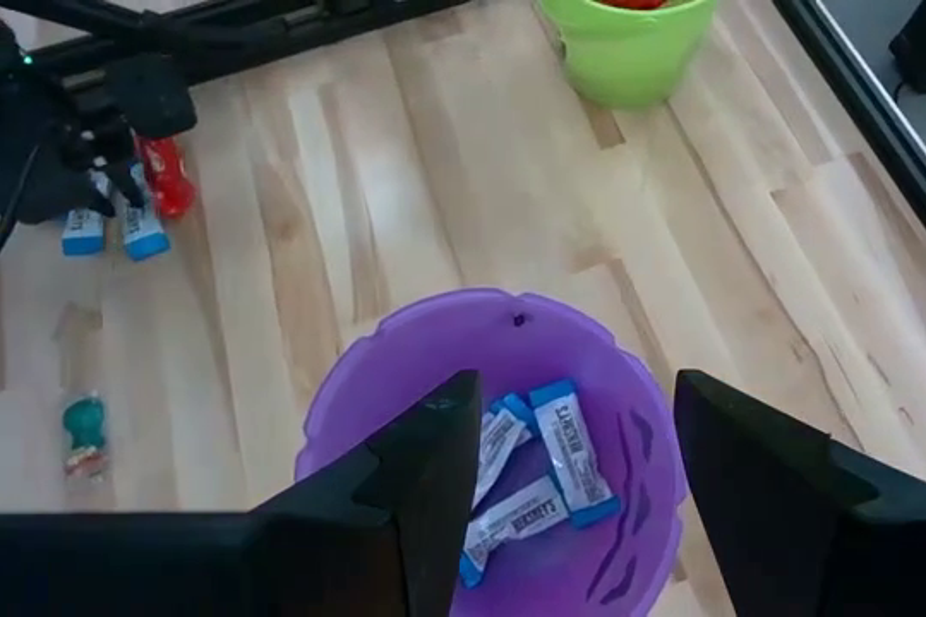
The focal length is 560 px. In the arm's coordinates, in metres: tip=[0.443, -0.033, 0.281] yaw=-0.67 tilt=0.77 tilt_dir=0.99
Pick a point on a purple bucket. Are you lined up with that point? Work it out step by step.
Purple bucket: at (594, 571)
Spot straight below the gripper: (592, 497)
Offset right in the picture ≈ -0.001 m
Offset up in the picture ≈ -0.041 m
Picture right, in the arm's axes = (cos(yaw), sin(yaw)) = (cos(-0.67), sin(-0.67)) = (0.784, -0.621)
Picture up, in the arm's axes = (-sin(yaw), cos(yaw)) = (0.621, 0.784)
Move = offset right × picture right + offset up × picture up = -0.001 × (0.784, -0.621) + (-0.041) × (0.621, 0.784) = (-0.026, -0.032) m
Goal = tip + move = (0.443, -0.033) + (-0.026, -0.032) = (0.417, -0.065) m
Length of the move = √((-0.026)² + (-0.032)²) = 0.041 m
Lined up (within 0.02 m)? 0.041 ≥ 0.02, so no
